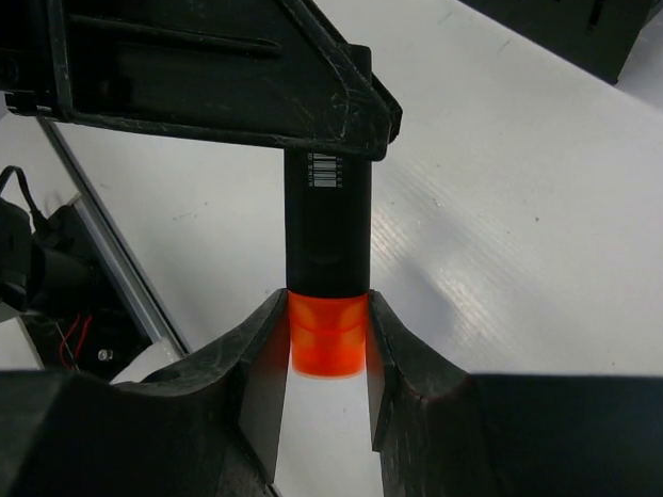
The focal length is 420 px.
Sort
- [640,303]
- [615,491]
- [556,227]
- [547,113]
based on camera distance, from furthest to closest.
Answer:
[547,113] > [556,227] > [640,303] > [615,491]

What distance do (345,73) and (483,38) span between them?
1.043 feet

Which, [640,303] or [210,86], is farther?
[640,303]

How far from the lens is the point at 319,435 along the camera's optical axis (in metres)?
0.312

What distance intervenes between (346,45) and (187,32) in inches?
1.62

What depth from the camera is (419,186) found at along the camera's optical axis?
343 mm

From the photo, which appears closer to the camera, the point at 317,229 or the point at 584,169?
the point at 317,229

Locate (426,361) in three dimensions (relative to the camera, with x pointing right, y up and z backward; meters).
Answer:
(0.019, -0.023, -0.084)

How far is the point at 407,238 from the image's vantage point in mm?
334

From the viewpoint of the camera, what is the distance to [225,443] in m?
0.069

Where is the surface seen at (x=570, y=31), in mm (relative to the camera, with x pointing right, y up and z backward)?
(181, 164, -307)

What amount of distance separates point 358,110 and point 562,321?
0.797ft

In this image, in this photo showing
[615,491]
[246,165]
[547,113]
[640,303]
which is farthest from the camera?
[246,165]

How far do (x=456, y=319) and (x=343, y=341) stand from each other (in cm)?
18.5

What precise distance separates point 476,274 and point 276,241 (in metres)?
0.171

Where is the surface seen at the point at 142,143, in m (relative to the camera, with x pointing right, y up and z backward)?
(-0.207, 0.115, -0.462)

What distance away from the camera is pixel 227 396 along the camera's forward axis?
0.071 m

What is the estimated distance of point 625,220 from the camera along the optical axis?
11.27 inches

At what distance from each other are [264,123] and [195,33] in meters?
0.027

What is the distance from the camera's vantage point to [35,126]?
0.521 metres

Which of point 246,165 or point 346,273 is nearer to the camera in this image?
point 346,273

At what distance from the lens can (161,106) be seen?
0.109 metres

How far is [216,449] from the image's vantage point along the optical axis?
0.065 metres
